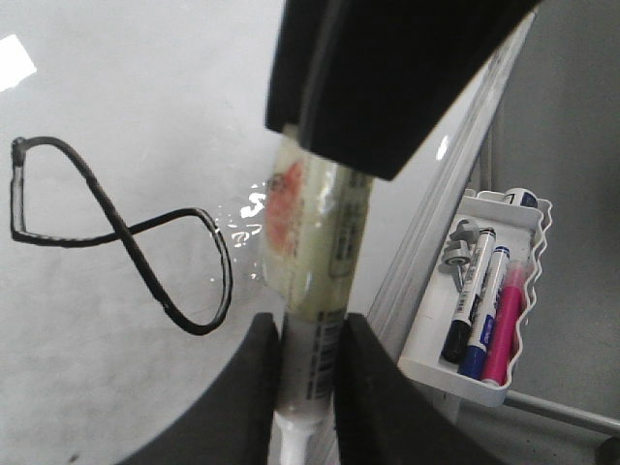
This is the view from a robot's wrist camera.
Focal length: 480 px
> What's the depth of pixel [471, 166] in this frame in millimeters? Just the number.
304
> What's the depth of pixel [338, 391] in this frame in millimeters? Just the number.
101
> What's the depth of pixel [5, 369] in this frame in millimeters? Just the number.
137
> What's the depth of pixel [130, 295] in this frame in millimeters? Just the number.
164
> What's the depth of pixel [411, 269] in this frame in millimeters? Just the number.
239
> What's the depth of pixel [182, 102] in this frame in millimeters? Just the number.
208
